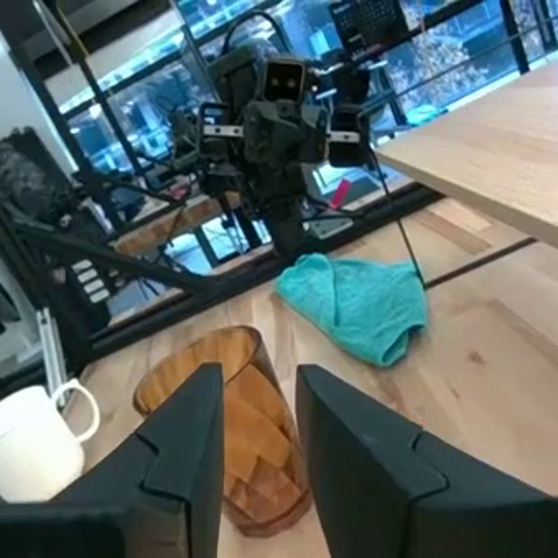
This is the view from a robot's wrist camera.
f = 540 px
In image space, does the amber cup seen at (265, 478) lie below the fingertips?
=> Yes.
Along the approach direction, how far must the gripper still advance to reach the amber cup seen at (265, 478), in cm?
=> 16.5 cm.
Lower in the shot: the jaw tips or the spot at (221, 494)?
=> The spot at (221, 494).
